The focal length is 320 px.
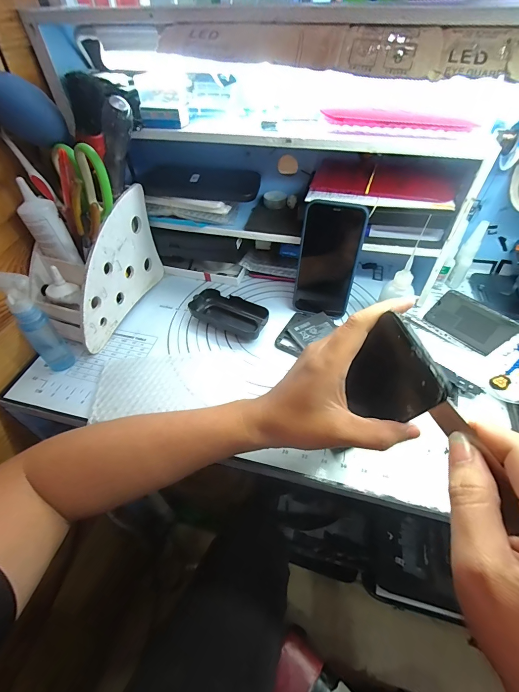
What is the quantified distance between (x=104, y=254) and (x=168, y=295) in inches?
4.60

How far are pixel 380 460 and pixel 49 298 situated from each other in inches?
16.33

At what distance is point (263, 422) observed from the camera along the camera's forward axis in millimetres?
263

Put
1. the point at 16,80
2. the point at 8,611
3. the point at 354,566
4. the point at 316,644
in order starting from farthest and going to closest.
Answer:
the point at 316,644 → the point at 354,566 → the point at 16,80 → the point at 8,611

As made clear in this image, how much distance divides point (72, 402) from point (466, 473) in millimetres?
381

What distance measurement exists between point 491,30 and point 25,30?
430 mm

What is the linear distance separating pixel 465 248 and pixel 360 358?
303 mm

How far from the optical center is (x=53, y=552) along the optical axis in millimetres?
271

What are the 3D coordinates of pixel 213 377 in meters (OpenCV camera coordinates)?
(-0.056, 0.038, 0.387)

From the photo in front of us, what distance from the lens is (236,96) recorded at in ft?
1.254

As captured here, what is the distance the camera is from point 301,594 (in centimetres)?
87.2

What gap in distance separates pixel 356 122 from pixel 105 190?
10.78 inches

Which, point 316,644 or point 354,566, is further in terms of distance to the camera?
point 316,644

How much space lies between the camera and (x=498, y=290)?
0.461 metres

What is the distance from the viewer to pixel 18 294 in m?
0.319

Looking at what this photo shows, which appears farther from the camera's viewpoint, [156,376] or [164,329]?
[164,329]

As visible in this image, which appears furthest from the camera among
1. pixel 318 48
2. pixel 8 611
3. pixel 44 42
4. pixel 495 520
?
pixel 44 42

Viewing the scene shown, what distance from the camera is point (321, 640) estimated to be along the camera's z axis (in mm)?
737

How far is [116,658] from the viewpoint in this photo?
2.451 ft

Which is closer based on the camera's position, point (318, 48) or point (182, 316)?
point (318, 48)

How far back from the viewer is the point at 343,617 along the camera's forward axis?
2.505ft

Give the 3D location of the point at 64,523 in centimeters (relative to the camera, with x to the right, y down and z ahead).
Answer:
(-17.5, 16.0, 28.6)

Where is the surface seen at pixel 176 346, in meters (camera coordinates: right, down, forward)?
(-0.110, 0.001, 0.421)
